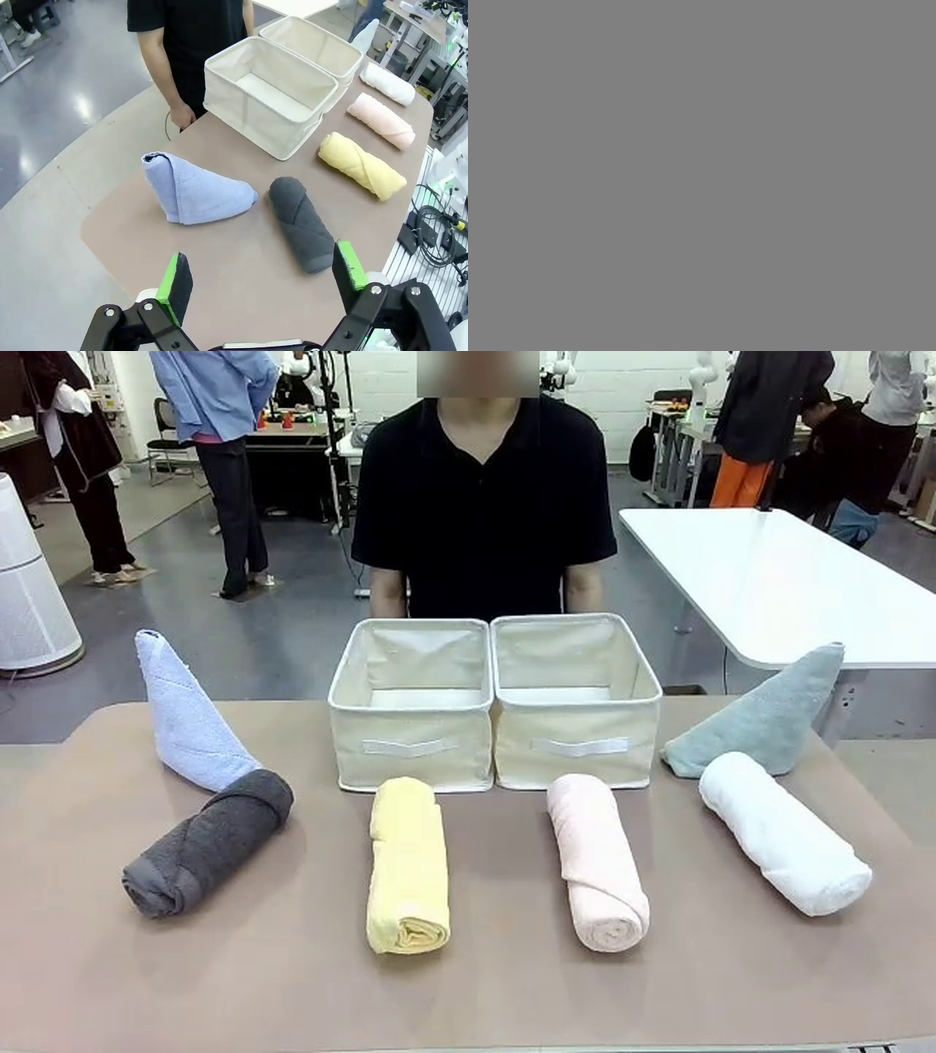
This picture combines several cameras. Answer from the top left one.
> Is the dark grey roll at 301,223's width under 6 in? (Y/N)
Y.
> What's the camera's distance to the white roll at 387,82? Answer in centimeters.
The depth is 78.0 cm.
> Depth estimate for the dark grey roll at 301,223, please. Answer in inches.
Somewhere near 19.6 in.
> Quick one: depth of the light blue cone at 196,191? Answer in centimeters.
Looks like 45.2 cm.
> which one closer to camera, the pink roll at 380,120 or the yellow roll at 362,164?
The yellow roll is closest.
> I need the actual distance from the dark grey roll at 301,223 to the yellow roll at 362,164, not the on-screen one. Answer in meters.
The distance is about 0.231 m.
